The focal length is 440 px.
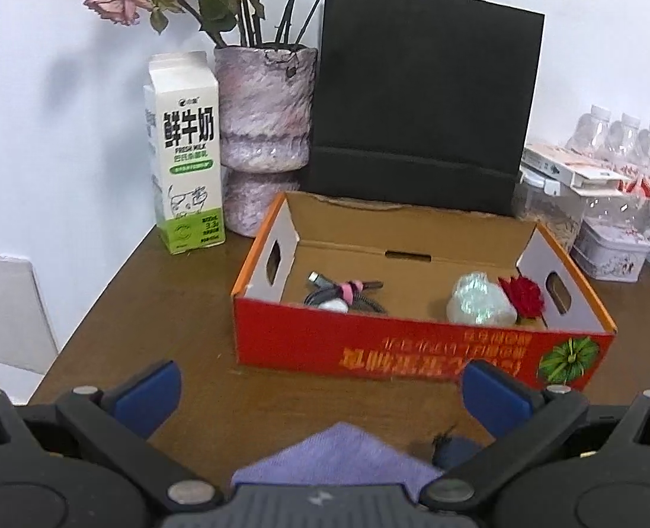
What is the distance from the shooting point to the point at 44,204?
684mm

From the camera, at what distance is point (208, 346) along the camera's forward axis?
384 millimetres

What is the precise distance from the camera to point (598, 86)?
21.13 inches

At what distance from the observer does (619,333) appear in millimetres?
435

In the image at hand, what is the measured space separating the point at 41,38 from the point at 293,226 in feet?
1.715

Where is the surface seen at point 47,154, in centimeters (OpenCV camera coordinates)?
(-47.6, -18.6, 63.5)

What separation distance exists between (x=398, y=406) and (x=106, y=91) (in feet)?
1.961

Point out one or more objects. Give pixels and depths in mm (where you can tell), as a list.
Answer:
- brown wooden worktop (182, 334): 395 mm
- pink tie (345, 293)

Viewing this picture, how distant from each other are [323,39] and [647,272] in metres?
0.597

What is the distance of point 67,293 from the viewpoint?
0.779m

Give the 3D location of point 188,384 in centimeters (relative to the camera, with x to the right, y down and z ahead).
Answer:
(-11.3, 9.9, 34.4)

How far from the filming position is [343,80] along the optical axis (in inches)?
18.47

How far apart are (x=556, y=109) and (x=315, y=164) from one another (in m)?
0.376

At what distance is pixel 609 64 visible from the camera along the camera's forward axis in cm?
51.7

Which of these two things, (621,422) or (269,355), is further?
(269,355)

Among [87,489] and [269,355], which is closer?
[87,489]

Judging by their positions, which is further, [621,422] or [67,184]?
[67,184]

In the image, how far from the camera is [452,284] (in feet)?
1.665
